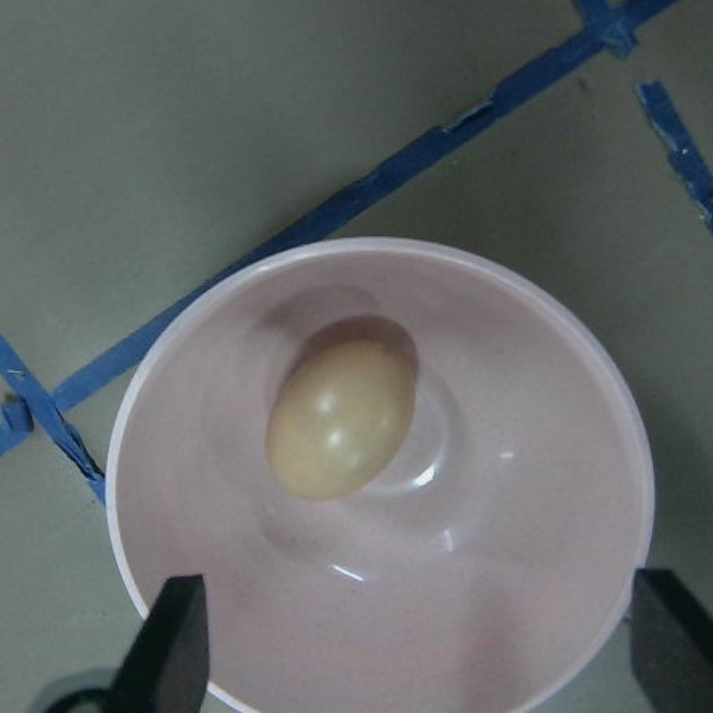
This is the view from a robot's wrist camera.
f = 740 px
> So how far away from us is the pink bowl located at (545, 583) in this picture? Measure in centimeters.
23.2 centimeters.
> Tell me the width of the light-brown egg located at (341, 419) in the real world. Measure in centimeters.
4.5 centimeters.
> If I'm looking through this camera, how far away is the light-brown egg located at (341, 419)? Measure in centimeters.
23.2 centimeters.
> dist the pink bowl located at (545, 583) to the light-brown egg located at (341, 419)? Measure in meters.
0.082 meters.
